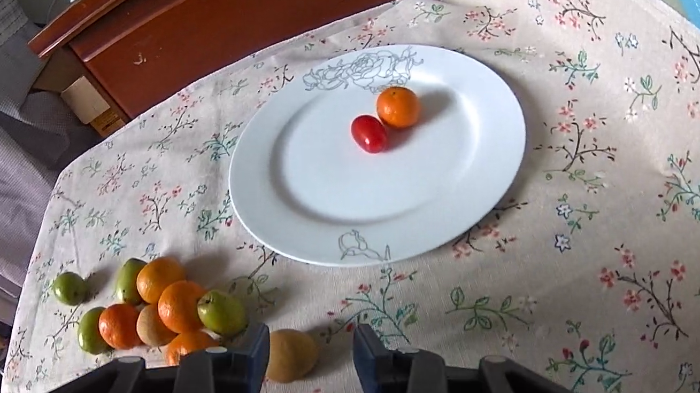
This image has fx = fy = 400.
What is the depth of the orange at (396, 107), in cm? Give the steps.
Physical size ~ 2.8 cm
Opposite edges: (376, 107), (420, 107)
Apparent size = 420 - 376 = 44 px
Depth = focal length * physical size / apparent size = 400 * 2.8 / 44 = 25.5 cm
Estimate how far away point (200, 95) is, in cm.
38.2
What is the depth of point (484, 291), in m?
0.182
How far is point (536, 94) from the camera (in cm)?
23.2
